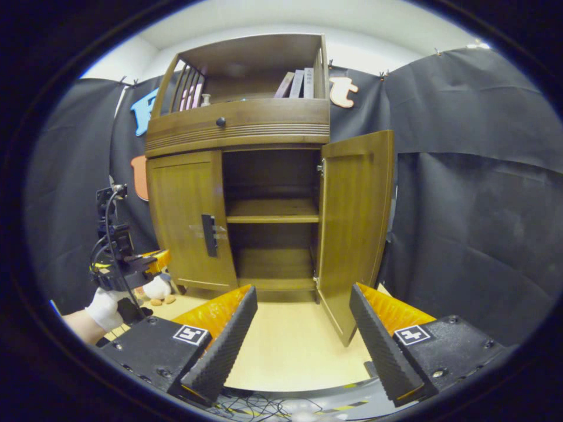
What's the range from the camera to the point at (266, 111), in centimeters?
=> Approximately 42.6cm.
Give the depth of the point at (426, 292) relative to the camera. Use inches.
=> Approximately 25.5in.
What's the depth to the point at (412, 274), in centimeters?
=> Approximately 79.5cm.
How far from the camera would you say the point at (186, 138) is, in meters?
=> Approximately 0.444m.
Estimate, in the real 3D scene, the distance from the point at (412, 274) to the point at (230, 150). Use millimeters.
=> Approximately 1093mm.
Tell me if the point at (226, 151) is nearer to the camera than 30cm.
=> No.
